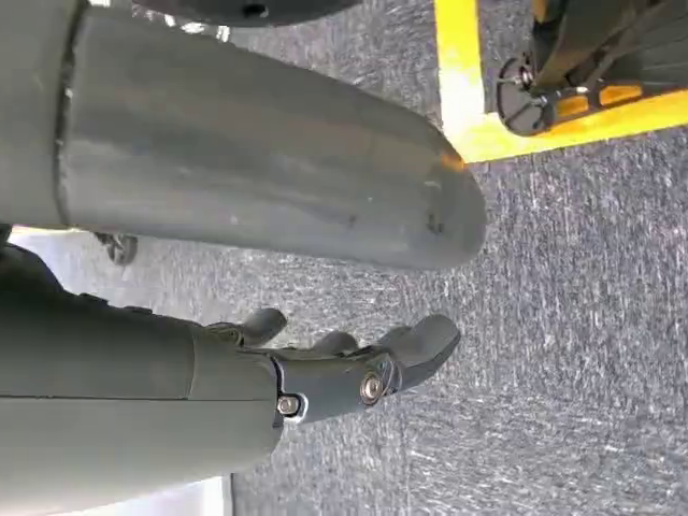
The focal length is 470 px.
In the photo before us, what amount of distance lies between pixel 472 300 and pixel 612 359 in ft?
0.659

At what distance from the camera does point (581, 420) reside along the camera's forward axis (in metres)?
0.634

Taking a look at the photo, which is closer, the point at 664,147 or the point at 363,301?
the point at 664,147

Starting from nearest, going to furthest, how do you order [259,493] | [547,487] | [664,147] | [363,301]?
[664,147]
[547,487]
[363,301]
[259,493]

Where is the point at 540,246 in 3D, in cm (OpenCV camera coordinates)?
(27.0, -1.5, 64.9)

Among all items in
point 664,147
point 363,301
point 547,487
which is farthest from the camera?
point 363,301

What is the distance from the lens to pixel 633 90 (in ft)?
1.804

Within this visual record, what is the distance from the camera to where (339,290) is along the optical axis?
2.981 feet

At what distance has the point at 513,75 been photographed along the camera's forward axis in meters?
0.620

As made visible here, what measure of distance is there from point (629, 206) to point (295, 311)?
649 mm

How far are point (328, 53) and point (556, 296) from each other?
1.915 feet

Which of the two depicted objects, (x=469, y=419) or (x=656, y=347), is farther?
(x=469, y=419)

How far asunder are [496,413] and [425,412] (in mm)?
130

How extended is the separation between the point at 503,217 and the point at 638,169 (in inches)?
6.86

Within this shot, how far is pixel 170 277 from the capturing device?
4.482ft

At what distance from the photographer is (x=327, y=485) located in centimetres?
98.7

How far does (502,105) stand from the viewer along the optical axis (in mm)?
642

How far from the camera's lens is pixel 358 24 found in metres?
0.815

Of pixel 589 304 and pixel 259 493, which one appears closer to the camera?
pixel 589 304

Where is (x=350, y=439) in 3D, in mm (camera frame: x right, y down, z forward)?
(13, 362, 924)

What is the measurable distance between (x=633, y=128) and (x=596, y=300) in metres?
0.215

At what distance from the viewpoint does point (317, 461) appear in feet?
3.267

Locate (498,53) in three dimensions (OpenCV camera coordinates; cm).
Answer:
(21.8, -29.1, 66.6)
